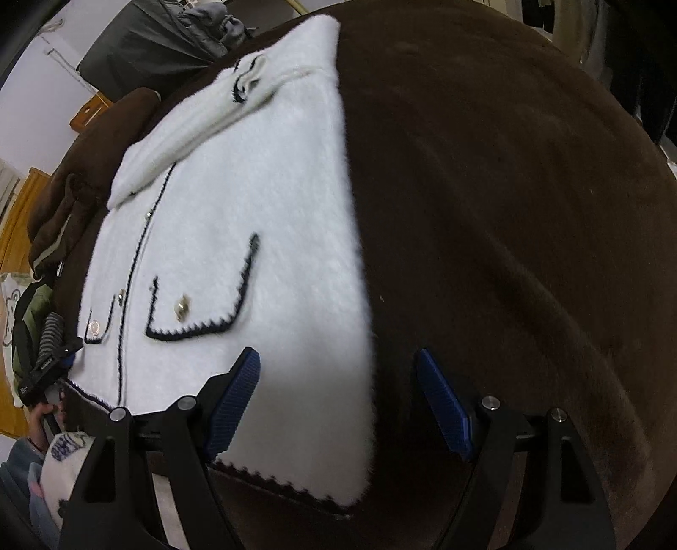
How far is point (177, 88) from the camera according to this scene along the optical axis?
0.55 meters

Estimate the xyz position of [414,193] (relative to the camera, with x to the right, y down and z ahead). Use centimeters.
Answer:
(3.7, -4.1, 11.4)

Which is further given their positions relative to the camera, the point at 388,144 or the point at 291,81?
the point at 291,81

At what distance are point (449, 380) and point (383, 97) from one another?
0.17 m

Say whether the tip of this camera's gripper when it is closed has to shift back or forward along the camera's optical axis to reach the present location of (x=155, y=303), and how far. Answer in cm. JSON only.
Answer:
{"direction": "forward", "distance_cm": 2.8}

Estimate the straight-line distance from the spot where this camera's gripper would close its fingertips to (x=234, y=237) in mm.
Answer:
86

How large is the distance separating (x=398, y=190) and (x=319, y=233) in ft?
0.14

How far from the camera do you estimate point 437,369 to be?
0.272ft

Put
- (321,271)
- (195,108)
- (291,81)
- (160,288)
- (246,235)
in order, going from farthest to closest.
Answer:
1. (195,108)
2. (291,81)
3. (160,288)
4. (246,235)
5. (321,271)

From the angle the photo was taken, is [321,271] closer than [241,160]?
Yes

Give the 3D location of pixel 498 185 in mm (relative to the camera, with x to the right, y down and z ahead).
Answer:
(77, -46, 100)

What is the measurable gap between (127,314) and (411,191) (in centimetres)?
23.8

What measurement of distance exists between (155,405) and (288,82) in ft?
0.97

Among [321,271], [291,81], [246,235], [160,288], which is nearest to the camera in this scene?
[321,271]

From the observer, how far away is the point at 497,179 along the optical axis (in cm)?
10.1

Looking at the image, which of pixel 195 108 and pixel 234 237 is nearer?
pixel 234 237

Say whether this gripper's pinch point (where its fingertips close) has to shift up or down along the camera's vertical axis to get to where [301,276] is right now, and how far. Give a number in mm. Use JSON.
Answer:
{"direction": "up", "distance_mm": 39}

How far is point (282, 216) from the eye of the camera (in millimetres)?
129

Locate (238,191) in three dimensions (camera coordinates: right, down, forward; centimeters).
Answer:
(-6.4, -6.0, 15.5)

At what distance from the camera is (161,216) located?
0.665 feet

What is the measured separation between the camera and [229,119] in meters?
0.22

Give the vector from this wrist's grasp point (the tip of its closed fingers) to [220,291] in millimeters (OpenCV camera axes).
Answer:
(-63, -31, 0)

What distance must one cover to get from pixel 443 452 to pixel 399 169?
0.13 meters

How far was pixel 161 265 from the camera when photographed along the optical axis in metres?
0.17

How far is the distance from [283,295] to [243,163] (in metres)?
0.11

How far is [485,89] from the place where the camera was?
0.12m

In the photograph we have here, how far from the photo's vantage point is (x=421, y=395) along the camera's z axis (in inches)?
3.54
